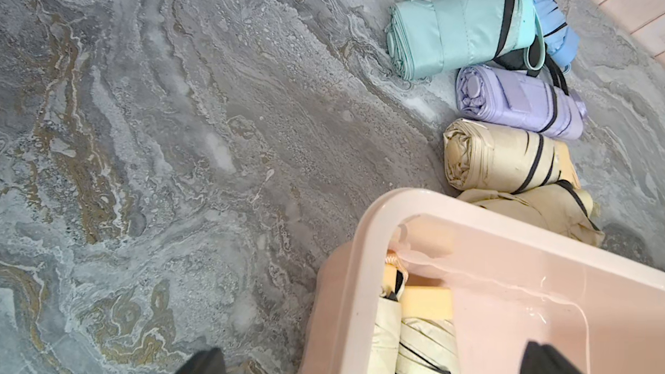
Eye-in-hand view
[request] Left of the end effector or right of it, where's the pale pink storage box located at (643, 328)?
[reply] right
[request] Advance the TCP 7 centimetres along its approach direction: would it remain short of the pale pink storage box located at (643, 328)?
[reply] yes
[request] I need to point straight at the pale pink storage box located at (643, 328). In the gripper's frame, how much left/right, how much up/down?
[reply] right 21.0 centimetres, down 15.5 centimetres
